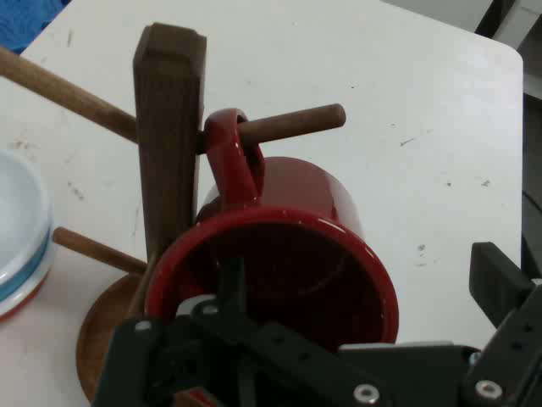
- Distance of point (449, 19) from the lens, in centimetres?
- Roughly 111.1 cm.
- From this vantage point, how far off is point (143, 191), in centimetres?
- About 22.3 cm from the camera.
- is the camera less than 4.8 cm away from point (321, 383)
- no
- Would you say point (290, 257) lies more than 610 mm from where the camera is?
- no
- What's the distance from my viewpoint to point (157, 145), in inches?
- 7.7 in.
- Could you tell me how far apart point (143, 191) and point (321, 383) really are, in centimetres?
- Approximately 14.6 cm.
